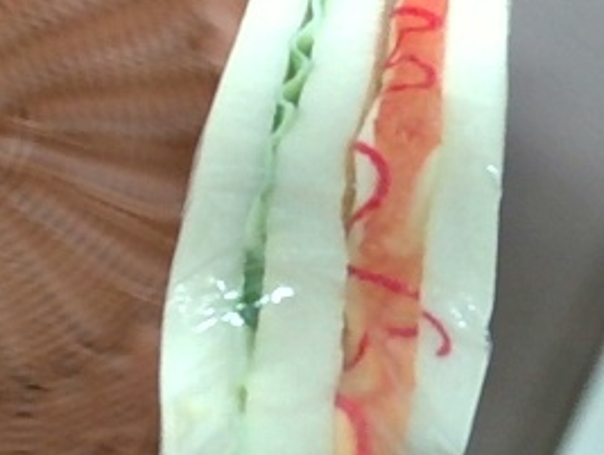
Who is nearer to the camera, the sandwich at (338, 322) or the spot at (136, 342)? the sandwich at (338, 322)
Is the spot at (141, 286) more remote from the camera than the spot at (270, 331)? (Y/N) Y
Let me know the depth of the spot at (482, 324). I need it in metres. 0.137 m
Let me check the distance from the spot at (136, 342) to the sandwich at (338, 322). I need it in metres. 0.205 m
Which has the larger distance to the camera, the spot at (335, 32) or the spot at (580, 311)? the spot at (580, 311)
